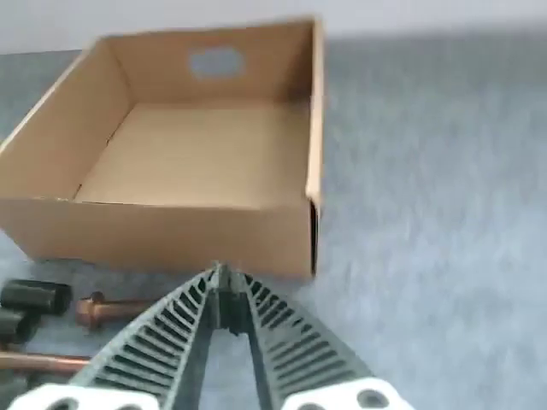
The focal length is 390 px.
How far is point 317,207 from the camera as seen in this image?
18.0cm

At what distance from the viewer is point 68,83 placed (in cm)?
27.9

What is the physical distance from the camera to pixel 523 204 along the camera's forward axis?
0.23 metres

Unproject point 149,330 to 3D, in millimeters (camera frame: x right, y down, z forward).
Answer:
(-29, 32, 95)

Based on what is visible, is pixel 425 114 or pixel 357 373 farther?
pixel 425 114

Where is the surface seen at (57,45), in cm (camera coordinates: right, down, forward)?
(-24.7, -17.9, 45.9)

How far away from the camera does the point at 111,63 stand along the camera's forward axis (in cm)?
33.0

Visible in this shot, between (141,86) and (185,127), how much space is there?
7.3cm

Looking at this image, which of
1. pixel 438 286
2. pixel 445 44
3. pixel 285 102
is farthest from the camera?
pixel 445 44

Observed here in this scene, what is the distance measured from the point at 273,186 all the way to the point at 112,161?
129 millimetres

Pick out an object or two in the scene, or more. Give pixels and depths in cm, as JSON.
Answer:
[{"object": "cardboard box", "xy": [172, 231], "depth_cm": 20.1}]

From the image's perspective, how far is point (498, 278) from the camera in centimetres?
20.5

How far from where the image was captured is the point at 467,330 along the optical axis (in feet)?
0.62

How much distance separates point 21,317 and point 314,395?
0.19 meters

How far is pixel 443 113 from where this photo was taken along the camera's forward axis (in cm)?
30.0

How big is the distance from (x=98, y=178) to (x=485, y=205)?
0.858 ft

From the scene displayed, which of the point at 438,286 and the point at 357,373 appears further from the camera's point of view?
the point at 438,286

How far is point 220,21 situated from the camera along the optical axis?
415mm
